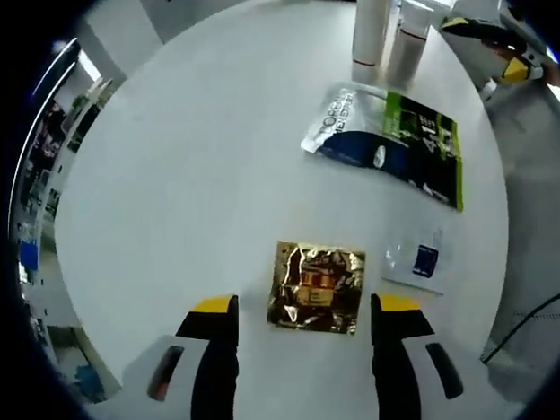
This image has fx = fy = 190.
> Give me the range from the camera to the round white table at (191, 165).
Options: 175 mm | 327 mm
175 mm
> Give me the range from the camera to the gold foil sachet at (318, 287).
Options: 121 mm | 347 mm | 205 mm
121 mm
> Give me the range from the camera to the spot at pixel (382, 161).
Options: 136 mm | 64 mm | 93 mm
136 mm
